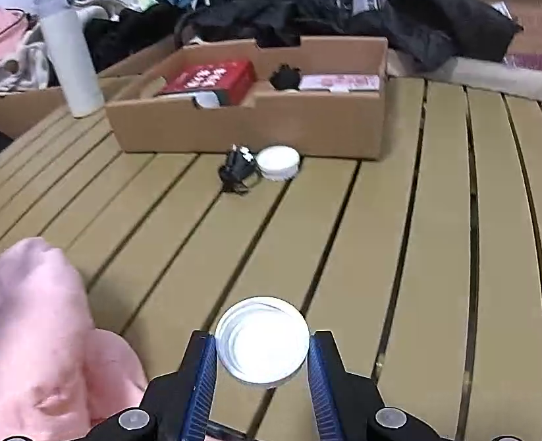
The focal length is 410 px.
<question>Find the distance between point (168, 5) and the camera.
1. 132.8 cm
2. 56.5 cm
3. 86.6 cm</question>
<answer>3</answer>
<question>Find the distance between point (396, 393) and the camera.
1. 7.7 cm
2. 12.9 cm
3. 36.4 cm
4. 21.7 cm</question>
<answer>4</answer>
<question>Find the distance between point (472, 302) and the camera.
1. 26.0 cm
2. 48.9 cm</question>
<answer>1</answer>
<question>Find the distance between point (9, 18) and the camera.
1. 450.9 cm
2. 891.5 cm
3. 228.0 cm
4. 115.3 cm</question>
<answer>4</answer>
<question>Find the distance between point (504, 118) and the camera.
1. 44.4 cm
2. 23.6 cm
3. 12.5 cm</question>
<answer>1</answer>
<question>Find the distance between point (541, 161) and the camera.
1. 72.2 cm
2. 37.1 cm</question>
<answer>2</answer>
